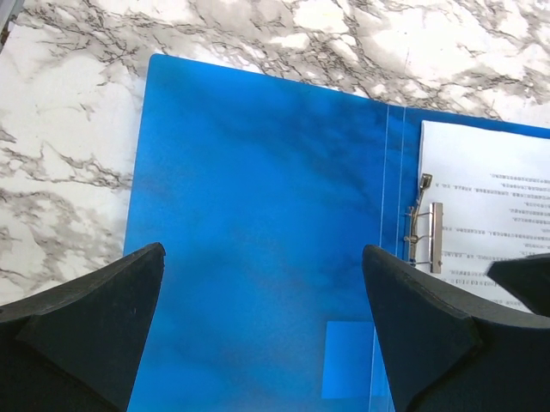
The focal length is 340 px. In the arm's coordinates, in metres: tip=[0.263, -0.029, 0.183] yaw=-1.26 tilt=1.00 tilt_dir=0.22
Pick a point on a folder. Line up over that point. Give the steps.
Folder: pixel (268, 178)
Going straight down, the gripper lands at: (244, 251)
Gap right in the picture ~ 0.023 m
Gap up in the picture ~ 0.070 m
Picture right, in the arm's axes = (cos(yaw), sin(yaw)) = (cos(-1.26), sin(-1.26)) = (0.306, -0.952)
Picture up, in the arm's axes = (-sin(yaw), cos(yaw)) = (0.952, 0.306)
Move = gap right * picture right + gap up * picture up = 0.023 * (0.306, -0.952) + 0.070 * (0.952, 0.306) = (0.074, 0.000) m
New position = tip + move = (0.263, -0.029) + (0.074, 0.000) = (0.337, -0.029) m
Length of the move = sqrt(0.074**2 + 0.000**2) = 0.074 m
Lined up already (within 0.02 m)? 0.074 >= 0.02, so no
